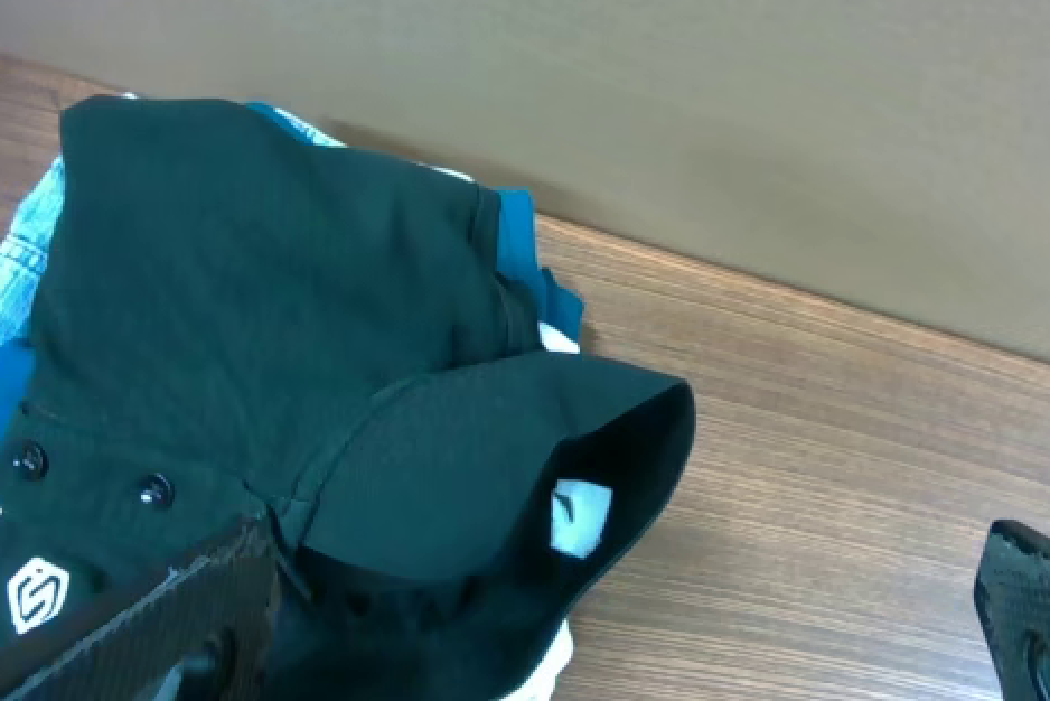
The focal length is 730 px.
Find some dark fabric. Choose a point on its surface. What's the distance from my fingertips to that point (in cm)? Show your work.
Where the fingertips would meet: at (625, 556), depth ~ 9.5 cm
Dark fabric: at (289, 357), depth ~ 22.9 cm
Forward = object depth - fingertip depth = 22.9 - 9.5 = 13.4 cm
Right of the fingertips ~ -10.7 cm
Down from the fingertips ~ -1.5 cm
Straight-line distance = sqrt(forward**2 + right**2 + down**2) = sqrt(13.4**2 + (-10.7)**2 + (-1.5)**2) = 17.2 cm
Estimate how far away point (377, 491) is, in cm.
21.5
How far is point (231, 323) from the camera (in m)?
0.228
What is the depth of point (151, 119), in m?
0.243
